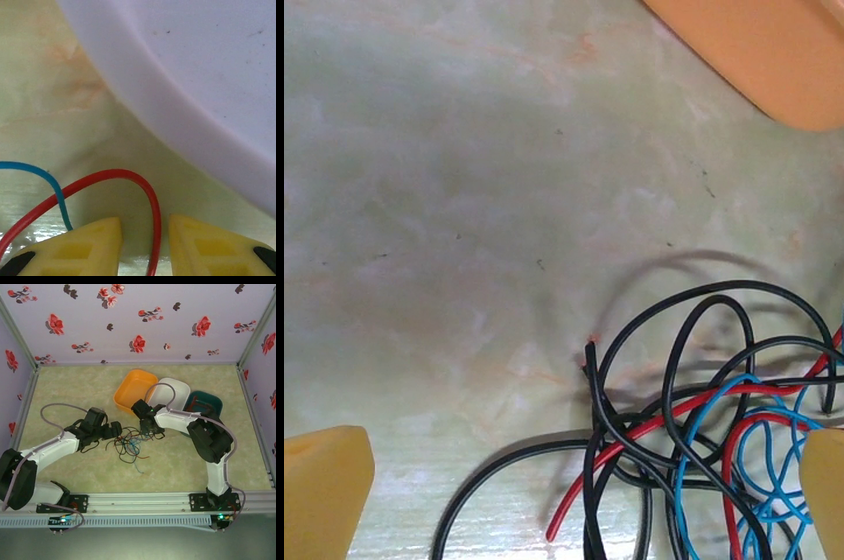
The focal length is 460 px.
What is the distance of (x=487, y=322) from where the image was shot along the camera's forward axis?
0.15 meters

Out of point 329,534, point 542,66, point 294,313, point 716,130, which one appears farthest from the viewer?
point 716,130

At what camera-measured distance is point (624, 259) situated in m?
0.17

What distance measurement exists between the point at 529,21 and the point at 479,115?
0.134 feet

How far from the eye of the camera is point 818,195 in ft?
0.68

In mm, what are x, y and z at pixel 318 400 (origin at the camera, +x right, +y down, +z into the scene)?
(-71, 35, 134)

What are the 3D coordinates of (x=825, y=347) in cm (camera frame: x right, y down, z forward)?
(11.0, 2.8, 18.7)

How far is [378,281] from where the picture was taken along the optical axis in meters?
0.14

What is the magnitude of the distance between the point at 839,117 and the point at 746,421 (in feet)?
0.41

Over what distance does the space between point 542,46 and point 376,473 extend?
0.495ft

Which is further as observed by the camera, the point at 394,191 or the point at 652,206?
the point at 652,206

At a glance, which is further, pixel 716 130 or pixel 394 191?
pixel 716 130

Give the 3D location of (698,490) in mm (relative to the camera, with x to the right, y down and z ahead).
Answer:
(53, 82, 176)

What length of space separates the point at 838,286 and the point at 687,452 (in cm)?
11.7

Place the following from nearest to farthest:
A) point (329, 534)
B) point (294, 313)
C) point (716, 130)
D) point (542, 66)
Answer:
point (329, 534), point (294, 313), point (542, 66), point (716, 130)

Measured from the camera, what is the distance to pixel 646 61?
178mm

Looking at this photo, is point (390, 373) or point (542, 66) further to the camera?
point (542, 66)

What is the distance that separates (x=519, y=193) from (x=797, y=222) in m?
0.13

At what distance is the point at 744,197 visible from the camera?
0.19 meters

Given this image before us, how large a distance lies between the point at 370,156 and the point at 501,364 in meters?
0.08

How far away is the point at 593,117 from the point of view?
0.553ft

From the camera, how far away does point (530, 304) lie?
15.7 cm

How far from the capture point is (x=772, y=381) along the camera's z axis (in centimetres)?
18.4
